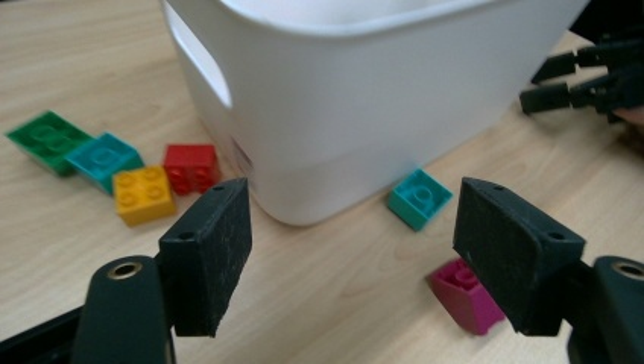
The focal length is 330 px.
the point at x=562, y=55 vs the point at x=415, y=14, which is further away -> The point at x=562, y=55
Range to the point at x=438, y=299? In mm, please. -> 210 millimetres
Distance between the point at x=391, y=207 and the point at x=562, y=55 please
In mm, please. -> 269 millimetres
54 millimetres: is the point at x=325, y=44 farther than that from the camera? Yes or no? -> Yes
Determine whether the point at x=102, y=276 is positioned farther from the camera than the point at x=254, y=199. Yes or no? -> No
camera to the point at x=391, y=207 distance pls
In mm, please. -> 240 millimetres
